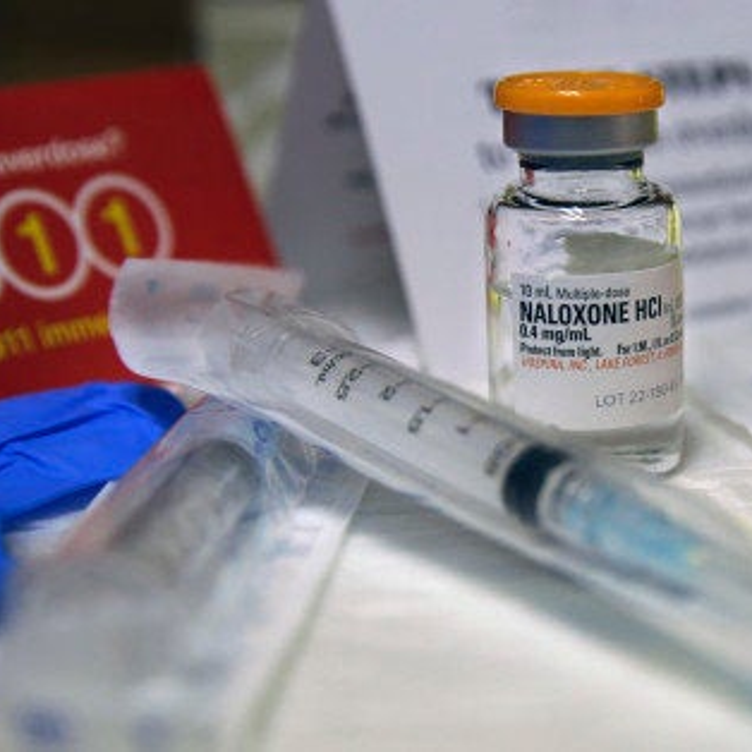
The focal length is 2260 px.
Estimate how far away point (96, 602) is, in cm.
24.4
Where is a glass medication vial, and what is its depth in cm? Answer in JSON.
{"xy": [585, 269], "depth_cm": 30.0}
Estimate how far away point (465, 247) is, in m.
0.35
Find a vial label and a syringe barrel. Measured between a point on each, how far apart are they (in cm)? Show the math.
Vial label: at (599, 348), depth ~ 29.0 cm
Syringe barrel: at (360, 398), depth ~ 28.7 cm
Difference across the image ~ 3.1 cm
Depth difference = 29.0 - 28.7 = 0.3 cm
Distance = sqrt(difference across the image**2 + depth difference**2) = sqrt(3.1**2 + 0.3**2) = 3.1 cm
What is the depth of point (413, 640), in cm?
26.3
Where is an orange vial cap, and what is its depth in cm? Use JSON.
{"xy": [578, 94], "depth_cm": 28.2}
